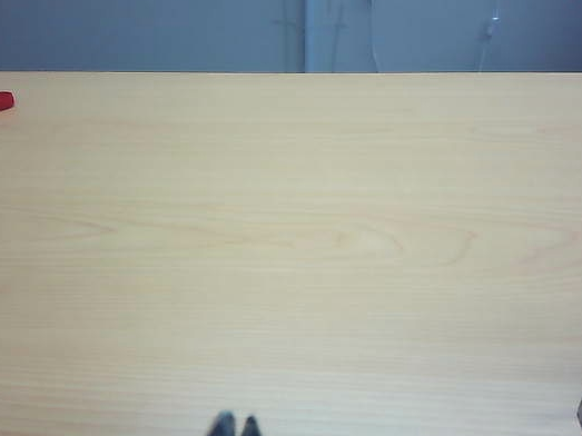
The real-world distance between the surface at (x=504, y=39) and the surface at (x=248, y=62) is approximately 0.870 m.
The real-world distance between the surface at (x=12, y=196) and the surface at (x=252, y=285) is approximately 0.236 m.
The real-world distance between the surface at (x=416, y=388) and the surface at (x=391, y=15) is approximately 1.657 m.
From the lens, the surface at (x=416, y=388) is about 0.255 m away.
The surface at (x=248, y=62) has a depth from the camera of 1.814 m.
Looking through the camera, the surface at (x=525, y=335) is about 0.285 m away.
